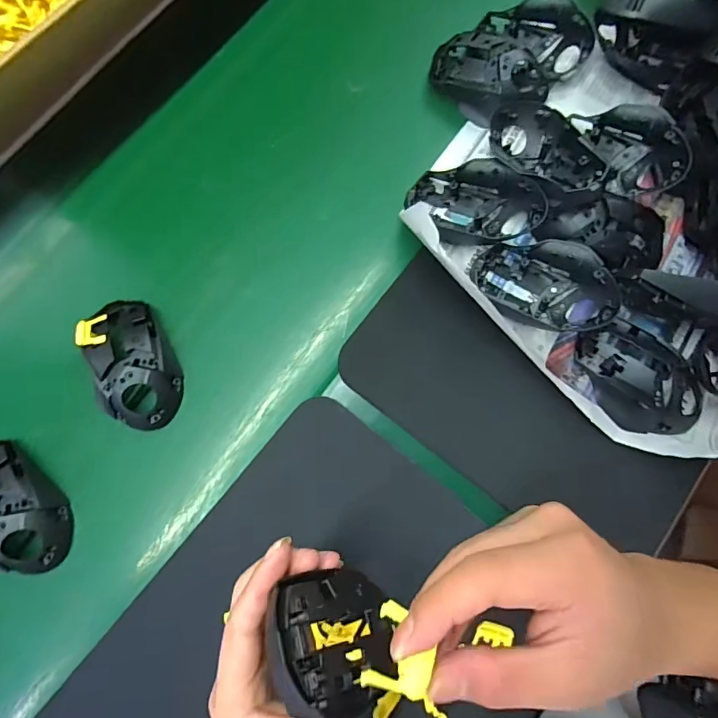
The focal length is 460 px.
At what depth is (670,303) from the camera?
0.348 metres

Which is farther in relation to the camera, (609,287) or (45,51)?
(45,51)

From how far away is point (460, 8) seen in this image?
0.480 metres

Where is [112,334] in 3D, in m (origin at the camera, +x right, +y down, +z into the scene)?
(-0.211, -0.021, 0.394)

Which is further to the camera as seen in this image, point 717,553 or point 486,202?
point 717,553

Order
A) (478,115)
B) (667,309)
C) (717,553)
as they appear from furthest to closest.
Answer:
(717,553) → (478,115) → (667,309)

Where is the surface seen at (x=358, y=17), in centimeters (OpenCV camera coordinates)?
(-0.1, -36.7, 47.7)

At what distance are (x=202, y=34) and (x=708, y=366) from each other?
0.805m

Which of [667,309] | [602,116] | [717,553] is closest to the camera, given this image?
[667,309]

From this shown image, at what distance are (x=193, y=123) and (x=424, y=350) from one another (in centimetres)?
31.5

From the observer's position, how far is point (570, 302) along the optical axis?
39.5cm

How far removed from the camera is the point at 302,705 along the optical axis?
193mm

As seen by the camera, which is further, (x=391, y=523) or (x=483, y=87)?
(x=483, y=87)

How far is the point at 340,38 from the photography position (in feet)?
1.527

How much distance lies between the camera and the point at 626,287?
0.359 meters

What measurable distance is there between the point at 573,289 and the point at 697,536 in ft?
2.126

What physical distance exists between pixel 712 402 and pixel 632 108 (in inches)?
10.18

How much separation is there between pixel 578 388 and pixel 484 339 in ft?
0.314

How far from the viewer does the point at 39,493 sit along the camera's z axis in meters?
0.373

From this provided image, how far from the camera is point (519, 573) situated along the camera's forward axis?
18.2 centimetres

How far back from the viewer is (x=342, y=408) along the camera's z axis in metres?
0.392

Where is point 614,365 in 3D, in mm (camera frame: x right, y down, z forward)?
(208, 5, 368)

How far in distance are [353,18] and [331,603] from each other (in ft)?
1.789
